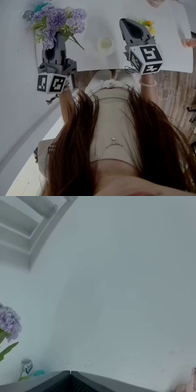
In the real scene, the spot at pixel (33,267) and the spot at pixel (34,297) are separated by 25 centimetres, point to point.
The spot at pixel (129,317) and the spot at pixel (124,320) sit about 2 centimetres from each other.
Of the spot at pixel (34,297) and the spot at pixel (94,257), the shallower in depth is the spot at pixel (94,257).
Along the camera's viewing axis, the spot at pixel (109,280) is 52 centimetres out.
Taking depth into account, the spot at pixel (94,257) and the spot at pixel (86,239) are 13 centimetres apart.
Relative to the camera, the spot at pixel (124,320) sits at a depth of 47 centimetres.
From the camera's viewpoint, the farther of the spot at pixel (129,317) and the spot at pixel (33,267) is the spot at pixel (33,267).
